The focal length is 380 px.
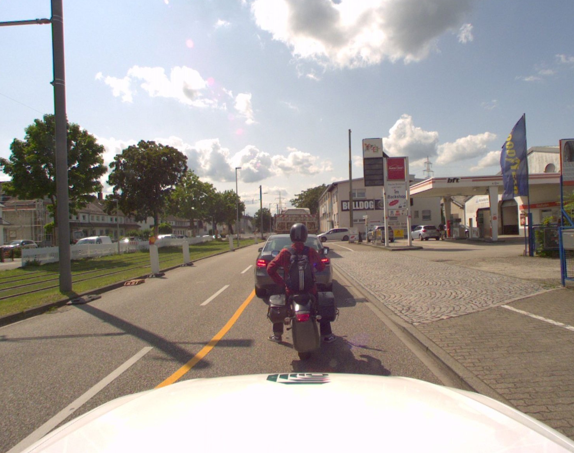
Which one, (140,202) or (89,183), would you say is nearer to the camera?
(89,183)

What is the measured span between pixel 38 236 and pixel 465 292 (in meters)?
54.8

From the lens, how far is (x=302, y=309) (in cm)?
464

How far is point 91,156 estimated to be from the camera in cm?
2546

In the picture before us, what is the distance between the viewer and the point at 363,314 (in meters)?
6.96

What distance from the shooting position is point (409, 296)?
8175mm

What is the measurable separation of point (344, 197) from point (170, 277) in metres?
38.1

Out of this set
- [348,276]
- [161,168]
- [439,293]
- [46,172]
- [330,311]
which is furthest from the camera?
[161,168]

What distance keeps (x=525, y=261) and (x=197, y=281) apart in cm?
1187

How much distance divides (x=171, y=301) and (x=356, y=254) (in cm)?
1450

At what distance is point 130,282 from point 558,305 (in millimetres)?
11528

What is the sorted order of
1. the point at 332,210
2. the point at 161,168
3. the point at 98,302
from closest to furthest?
the point at 98,302 < the point at 161,168 < the point at 332,210

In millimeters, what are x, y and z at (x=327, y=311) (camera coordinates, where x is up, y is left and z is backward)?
(-979, -469, -4385)

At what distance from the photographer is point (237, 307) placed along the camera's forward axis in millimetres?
7671

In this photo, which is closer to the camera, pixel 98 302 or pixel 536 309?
pixel 536 309

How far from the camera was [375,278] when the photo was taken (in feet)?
36.7

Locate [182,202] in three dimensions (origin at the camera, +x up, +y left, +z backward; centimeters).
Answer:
(343, 1510, -5507)

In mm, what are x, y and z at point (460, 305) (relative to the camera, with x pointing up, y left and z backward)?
(-1439, -3194, -6919)

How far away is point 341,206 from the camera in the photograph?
4958 cm

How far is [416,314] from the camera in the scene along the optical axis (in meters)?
6.44

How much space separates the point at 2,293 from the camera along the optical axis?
1145 cm

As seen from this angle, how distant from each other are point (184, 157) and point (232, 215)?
3443 cm

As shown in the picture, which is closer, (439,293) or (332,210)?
(439,293)
